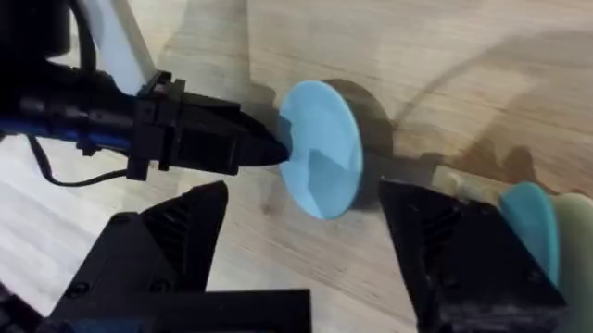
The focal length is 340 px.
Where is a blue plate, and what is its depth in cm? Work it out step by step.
Location: (318, 129)
Opposite edges: (317, 82), (324, 218)
Size in the image = √((324 - 317)² + (218 - 82)²) = 136 px
Physical size ≈ 11.3 cm
Depth = focal length × physical size / size in the image = 340 × 11.3 / 136 = 28.3 cm
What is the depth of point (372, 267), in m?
0.302
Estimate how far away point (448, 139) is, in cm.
25.8
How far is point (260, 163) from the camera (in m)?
0.285
